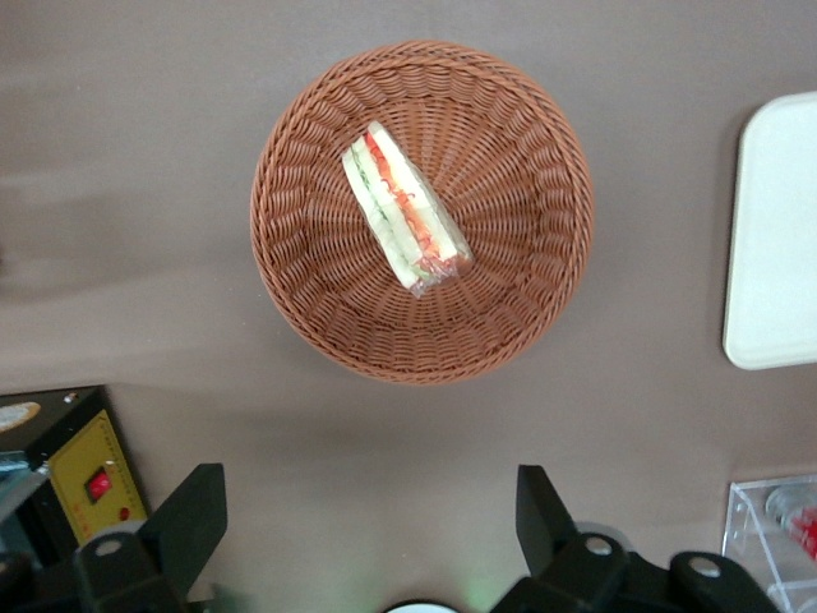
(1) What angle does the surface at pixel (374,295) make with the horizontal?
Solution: about 3 degrees
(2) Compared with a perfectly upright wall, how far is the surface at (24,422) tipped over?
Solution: about 1 degree
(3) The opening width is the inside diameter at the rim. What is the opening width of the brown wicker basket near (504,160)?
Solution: about 272 millimeters
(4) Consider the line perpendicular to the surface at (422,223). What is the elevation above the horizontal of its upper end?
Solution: about 48 degrees
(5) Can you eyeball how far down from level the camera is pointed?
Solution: about 70 degrees
